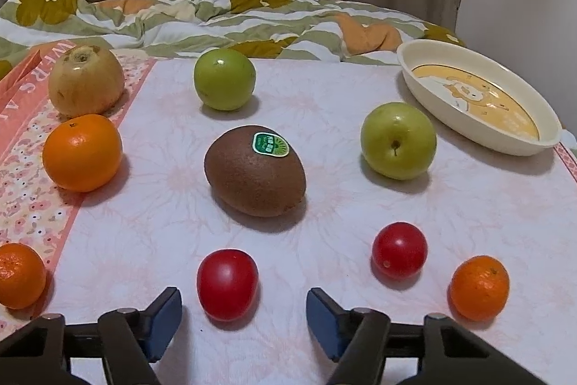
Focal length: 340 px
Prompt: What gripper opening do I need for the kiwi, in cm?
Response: about 5.4 centimeters

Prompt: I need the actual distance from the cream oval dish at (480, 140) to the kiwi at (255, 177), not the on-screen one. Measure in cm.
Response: about 20.7 centimeters

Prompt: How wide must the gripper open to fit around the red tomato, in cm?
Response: about 2.9 centimeters

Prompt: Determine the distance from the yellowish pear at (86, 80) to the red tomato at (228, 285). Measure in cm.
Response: about 21.7 centimeters

